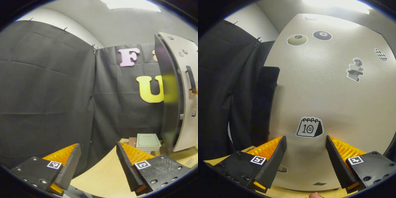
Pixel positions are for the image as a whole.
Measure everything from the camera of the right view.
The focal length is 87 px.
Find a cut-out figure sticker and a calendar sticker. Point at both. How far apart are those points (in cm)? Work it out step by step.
Cut-out figure sticker: at (355, 69), depth ≈ 15.2 cm
Calendar sticker: at (309, 127), depth ≈ 14.5 cm
Difference in the image plane ≈ 15.9 cm
Depth difference = 15.2 - 14.5 = 0.7 cm
Straight-line distance = √(difference in the image plane² + depth difference²) = √(15.9² + 0.7²) = 15.9 cm
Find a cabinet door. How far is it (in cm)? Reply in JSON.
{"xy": [333, 93], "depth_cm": 14.9}
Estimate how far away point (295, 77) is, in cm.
15.5
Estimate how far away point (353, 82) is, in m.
0.15
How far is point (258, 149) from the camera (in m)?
0.09
